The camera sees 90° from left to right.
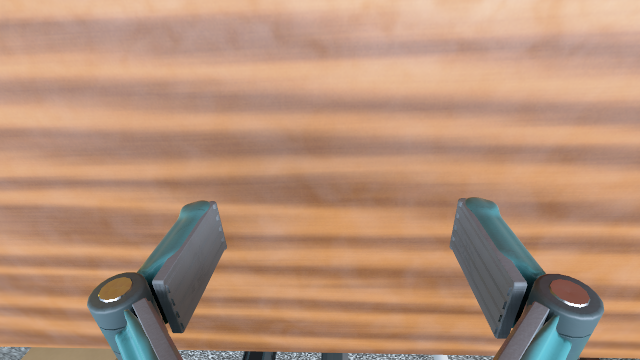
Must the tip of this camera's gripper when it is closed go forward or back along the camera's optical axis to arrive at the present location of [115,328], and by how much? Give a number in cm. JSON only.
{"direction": "back", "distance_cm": 4.7}

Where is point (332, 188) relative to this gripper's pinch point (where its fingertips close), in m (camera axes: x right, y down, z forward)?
(0.006, -0.010, 0.177)

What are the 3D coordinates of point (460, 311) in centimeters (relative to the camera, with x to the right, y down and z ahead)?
(16.8, 15.7, 38.6)

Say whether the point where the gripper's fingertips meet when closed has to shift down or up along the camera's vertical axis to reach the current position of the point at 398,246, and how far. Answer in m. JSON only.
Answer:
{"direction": "down", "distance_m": 0.053}

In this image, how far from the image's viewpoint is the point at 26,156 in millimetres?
314

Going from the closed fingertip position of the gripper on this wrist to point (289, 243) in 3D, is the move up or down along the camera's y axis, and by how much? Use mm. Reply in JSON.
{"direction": "down", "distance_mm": 51}

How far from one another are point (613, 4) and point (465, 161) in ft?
0.476

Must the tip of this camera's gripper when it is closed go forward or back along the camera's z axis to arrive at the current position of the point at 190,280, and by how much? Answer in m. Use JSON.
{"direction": "back", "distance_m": 0.024}

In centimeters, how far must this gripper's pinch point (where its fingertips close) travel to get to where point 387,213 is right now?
19.8

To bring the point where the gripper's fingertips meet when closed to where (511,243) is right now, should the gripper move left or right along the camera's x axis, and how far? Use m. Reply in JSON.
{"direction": "right", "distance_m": 0.053}

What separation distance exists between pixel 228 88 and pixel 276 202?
0.117 meters

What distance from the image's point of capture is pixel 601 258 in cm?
33.6

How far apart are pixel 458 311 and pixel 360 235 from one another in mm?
165

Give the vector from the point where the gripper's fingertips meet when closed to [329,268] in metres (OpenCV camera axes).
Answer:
(0.004, 0.082, 0.229)

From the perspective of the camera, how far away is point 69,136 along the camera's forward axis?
300mm

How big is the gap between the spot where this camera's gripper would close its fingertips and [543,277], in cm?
7.3

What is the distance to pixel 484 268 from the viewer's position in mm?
104

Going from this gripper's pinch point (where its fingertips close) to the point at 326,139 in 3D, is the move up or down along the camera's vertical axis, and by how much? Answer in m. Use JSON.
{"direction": "up", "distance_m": 0.054}

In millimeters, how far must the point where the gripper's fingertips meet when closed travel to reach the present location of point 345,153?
165

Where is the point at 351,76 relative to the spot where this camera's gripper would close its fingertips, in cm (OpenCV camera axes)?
(1.9, -10.1, 12.5)
